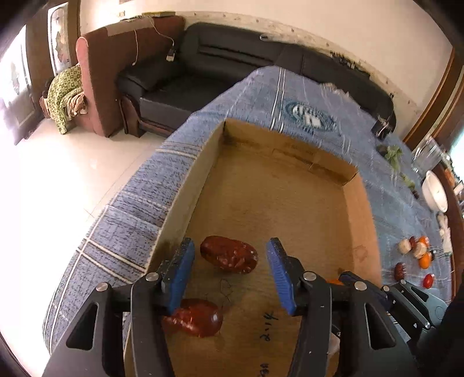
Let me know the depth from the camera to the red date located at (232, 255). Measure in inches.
4.7 in
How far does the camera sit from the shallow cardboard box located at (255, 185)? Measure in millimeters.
194 mm
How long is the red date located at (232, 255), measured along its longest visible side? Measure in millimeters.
43 mm
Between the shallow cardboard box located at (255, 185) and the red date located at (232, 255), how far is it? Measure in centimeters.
9.5 cm
